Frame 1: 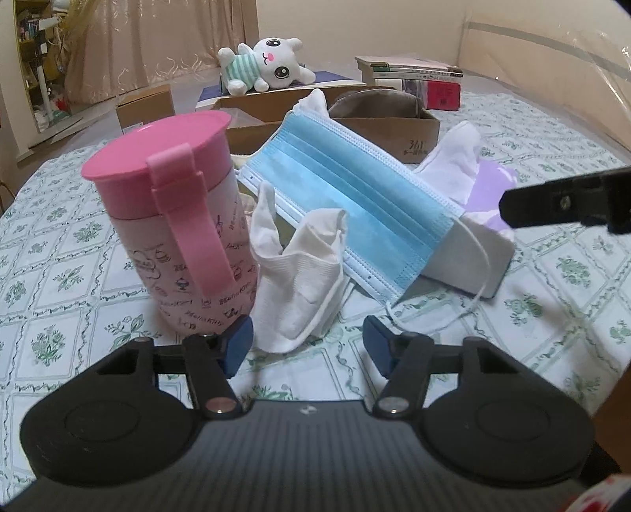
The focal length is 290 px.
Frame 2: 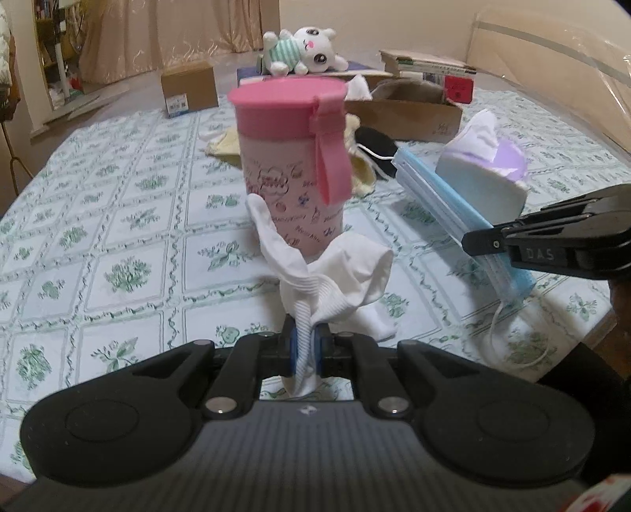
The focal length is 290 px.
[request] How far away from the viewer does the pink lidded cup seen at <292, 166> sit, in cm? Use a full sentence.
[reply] In camera coordinates, the pink lidded cup seen at <292, 166> has a depth of 19.7 centimetres.
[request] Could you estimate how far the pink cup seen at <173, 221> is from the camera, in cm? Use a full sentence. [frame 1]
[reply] Along the camera's viewing axis, the pink cup seen at <173, 221> is 12.4 centimetres out.
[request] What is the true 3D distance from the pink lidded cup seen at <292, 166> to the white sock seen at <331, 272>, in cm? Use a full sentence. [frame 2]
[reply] The direct distance between the pink lidded cup seen at <292, 166> and the white sock seen at <331, 272> works out to 9.1 centimetres.
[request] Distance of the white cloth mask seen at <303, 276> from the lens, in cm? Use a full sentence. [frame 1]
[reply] The camera's distance to the white cloth mask seen at <303, 276> comes out to 16.5 centimetres.
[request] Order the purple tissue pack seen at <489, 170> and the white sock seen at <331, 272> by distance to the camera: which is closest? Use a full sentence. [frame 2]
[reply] From the camera's viewpoint, the closer of the purple tissue pack seen at <489, 170> and the white sock seen at <331, 272> is the white sock.
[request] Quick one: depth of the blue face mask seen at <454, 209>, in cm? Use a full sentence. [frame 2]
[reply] The camera's distance to the blue face mask seen at <454, 209> comes out to 22.0 centimetres.
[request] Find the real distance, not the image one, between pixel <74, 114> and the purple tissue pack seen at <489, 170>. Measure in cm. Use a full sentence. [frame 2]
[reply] The segment joining pixel <74, 114> and the purple tissue pack seen at <489, 170> has a length of 172.7 centimetres.
